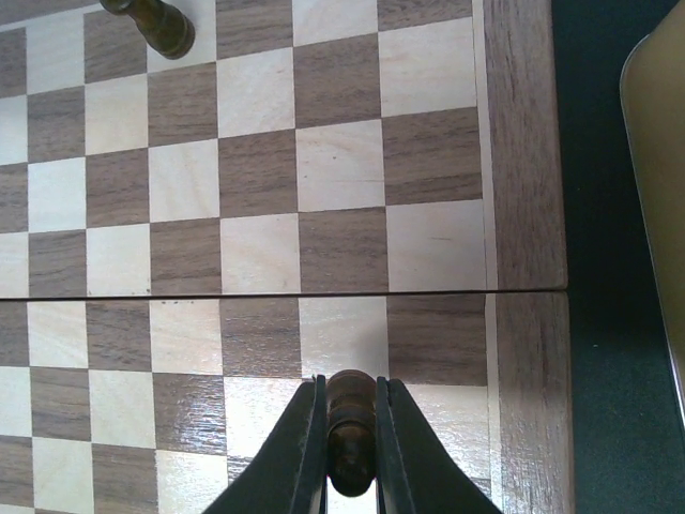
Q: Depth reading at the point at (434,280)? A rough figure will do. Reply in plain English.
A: From the viewpoint of this photo, the point at (434,280) is 135 mm away.
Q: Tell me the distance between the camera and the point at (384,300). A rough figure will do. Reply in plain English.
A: The distance from the camera to the point at (384,300) comes out to 138 mm.
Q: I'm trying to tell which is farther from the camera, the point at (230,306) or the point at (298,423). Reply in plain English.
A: Of the pair the point at (230,306) and the point at (298,423), the one farther out is the point at (230,306).
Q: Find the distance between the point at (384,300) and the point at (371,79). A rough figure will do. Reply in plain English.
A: Straight-line distance, the point at (384,300) to the point at (371,79): 74 mm.
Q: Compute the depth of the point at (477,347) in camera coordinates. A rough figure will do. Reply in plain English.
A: The point at (477,347) lies at roughly 131 mm from the camera.
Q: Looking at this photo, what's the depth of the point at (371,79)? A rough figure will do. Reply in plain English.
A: Relative to the camera, the point at (371,79) sits at a depth of 141 mm.
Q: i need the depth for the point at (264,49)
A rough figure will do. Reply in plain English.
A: The point at (264,49) is at a depth of 151 mm.
